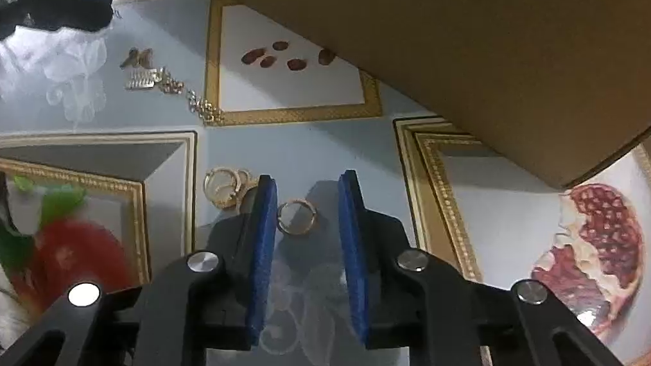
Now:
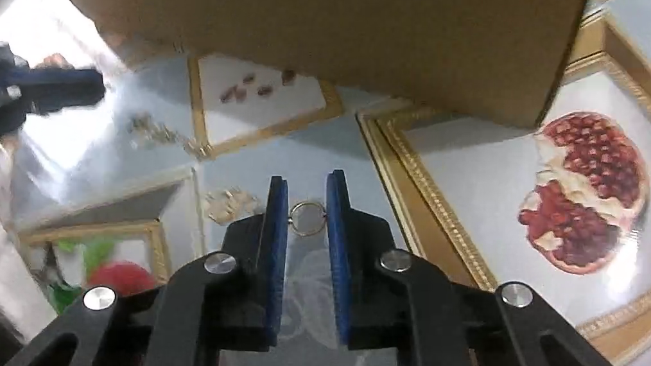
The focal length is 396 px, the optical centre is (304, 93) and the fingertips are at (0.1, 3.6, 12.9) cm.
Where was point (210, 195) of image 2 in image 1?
[211, 171]
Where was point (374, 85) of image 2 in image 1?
[421, 95]
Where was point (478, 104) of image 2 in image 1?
[525, 150]
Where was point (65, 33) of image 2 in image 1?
out of view
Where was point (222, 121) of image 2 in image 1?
[240, 85]
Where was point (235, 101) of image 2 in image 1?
[259, 67]
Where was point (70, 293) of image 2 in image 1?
[19, 240]
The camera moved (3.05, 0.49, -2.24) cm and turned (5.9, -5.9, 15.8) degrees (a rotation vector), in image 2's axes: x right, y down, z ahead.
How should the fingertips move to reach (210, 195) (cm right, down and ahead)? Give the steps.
Same point in image 1: (211, 171)
Lens distortion: small
With the camera's turn undone = (211, 171) rotated by (-5.9, 5.9, -15.8) degrees = (281, 230)
Shift in x = 281 - 210 = 71 px
Pixels from centre = 281 - 304 = -23 px
Depth = (focal length * move right - pixels from centre * move ahead) / shift = (396 * 3.05 - (-23) * (-2.24)) / 71 = (1207.8 - 51.52) / 71 = 1156.28 / 71 = 16.3 cm
Right of the camera ~ -4.1 cm
Down from the camera ~ 4.4 cm
From the fingertips = (right, down, depth) - fingertips = (-4.1, 4.4, 16.3) - (0.1, 3.6, 12.9) = (-4.2, 0.8, 3.4) cm
Would the fingertips close on that exact spot? no
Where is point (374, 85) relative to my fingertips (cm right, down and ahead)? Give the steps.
Same point in image 1: (421, 95)
Lens distortion: small
With the camera's turn undone = (421, 95) rotated by (-5.9, 5.9, -15.8) degrees = (468, 97)
Shift in x = 468 - 374 = 94 px
Pixels from centre = 468 - 304 = 164 px
Depth = (focal length * move right - pixels from centre * move ahead) / shift = (396 * 3.05 - 164 * (-2.24)) / 94 = (1207.8 - (-367.36)) / 94 = 1575.16 / 94 = 16.8 cm
Right of the camera = (x - centre x) * depth / focal length = (374 - 304) * 16.8 / 396 = 3.0 cm
Down from the camera = (y - centre y) * depth / focal length = (85 - 93) * 16.8 / 396 = -0.3 cm
From the fingertips = (right, down, depth) - fingertips = (3.0, -0.3, 16.8) - (0.1, 3.6, 12.9) = (2.9, -3.9, 3.9) cm
Would the fingertips close on that exact spot? no
